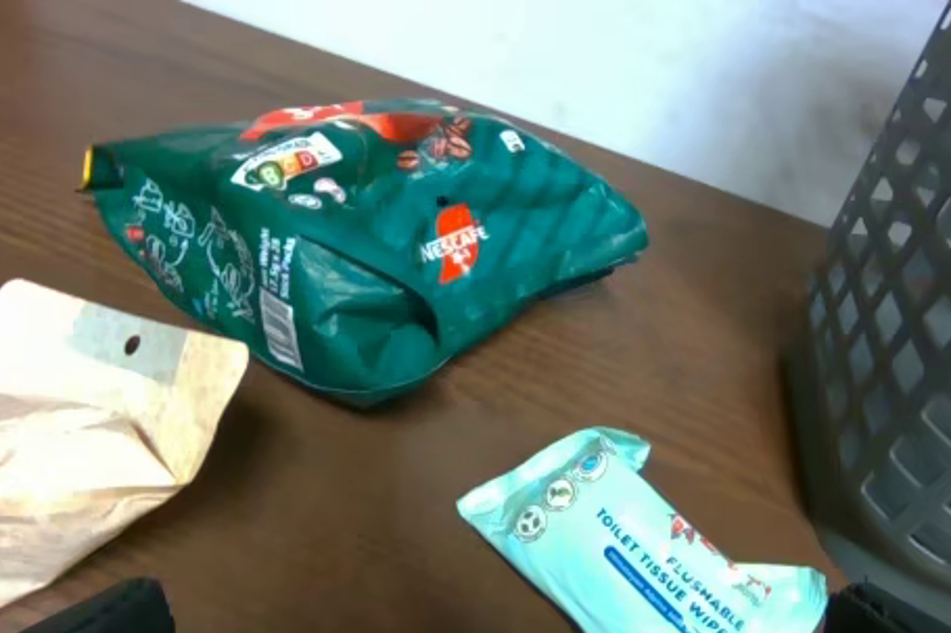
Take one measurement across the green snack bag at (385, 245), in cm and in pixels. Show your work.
True size ≈ 23.0 cm
Opposite edges: (161, 288), (625, 200)
Size in the image = √((625 − 161)² + (288 − 200)²) = 472 px
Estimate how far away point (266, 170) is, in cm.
26.2
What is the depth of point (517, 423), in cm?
32.5
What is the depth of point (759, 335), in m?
0.438
